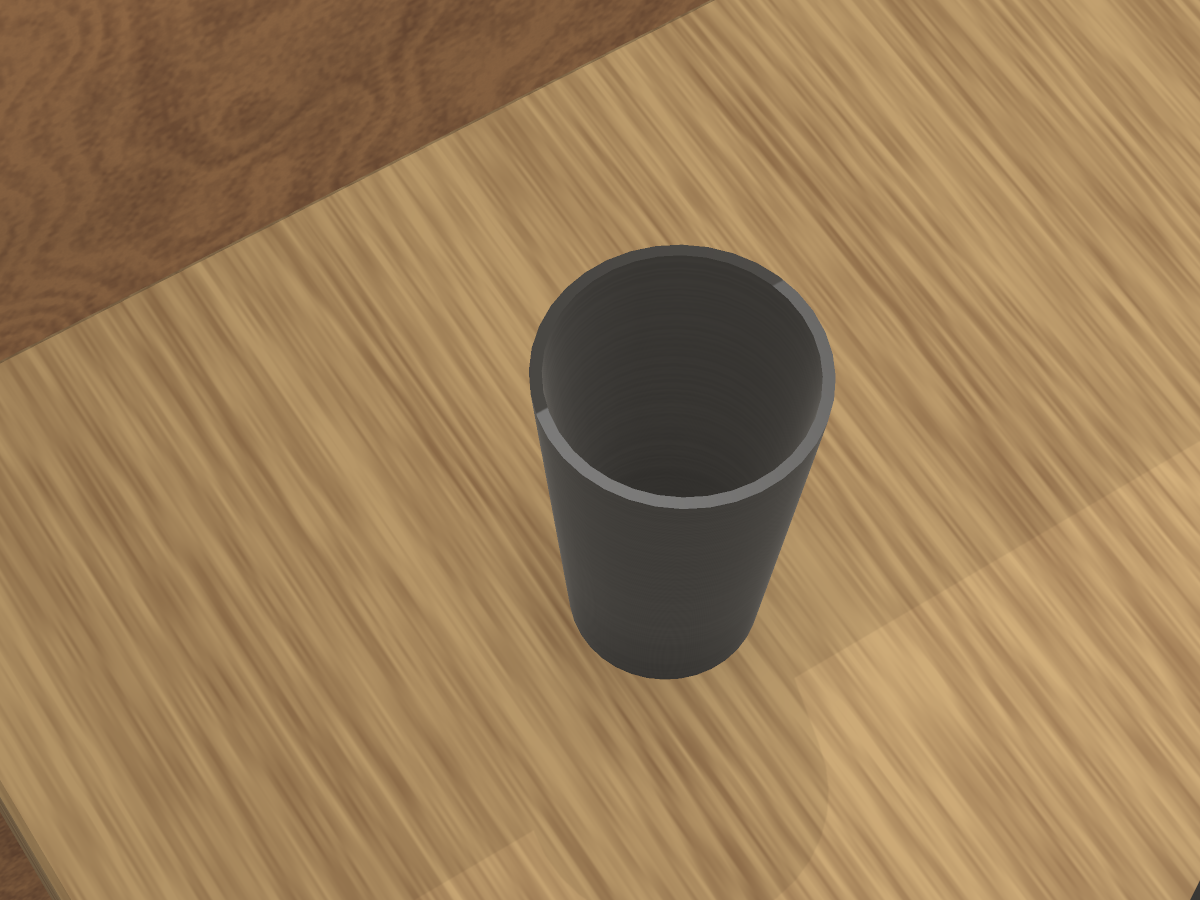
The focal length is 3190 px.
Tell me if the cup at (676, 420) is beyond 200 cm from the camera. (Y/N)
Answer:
N.
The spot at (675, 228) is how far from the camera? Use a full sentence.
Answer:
The camera sees the spot at (675, 228) at a depth of 89.3 cm.
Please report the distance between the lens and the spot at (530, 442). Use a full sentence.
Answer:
Seen from the camera, the spot at (530, 442) lies at a depth of 85.9 cm.
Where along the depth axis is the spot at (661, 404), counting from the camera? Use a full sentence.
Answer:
The depth of the spot at (661, 404) is 80.4 cm.
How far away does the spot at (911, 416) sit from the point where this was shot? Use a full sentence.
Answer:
In this image, the depth of the spot at (911, 416) is roughly 86.5 cm.
